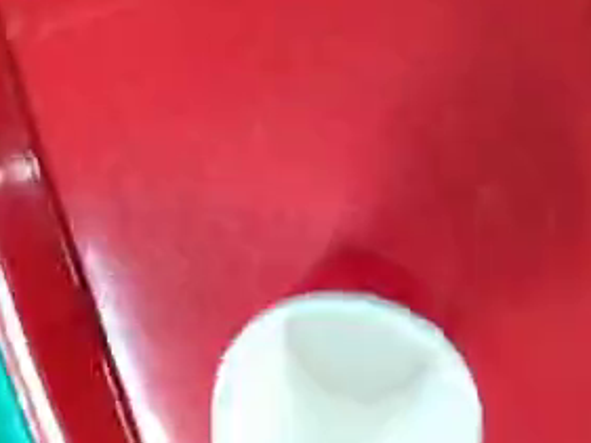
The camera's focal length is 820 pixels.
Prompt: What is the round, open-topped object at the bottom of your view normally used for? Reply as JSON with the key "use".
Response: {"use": "holding drinks"}

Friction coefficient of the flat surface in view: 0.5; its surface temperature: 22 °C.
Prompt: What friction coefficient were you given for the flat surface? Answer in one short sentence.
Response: The flat surface's friction coefficient is 0.5.

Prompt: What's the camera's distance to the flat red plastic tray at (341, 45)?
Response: 29.4 centimetres

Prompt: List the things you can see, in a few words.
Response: White cup, red surface with raised edge

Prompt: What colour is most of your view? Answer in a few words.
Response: Mostly red

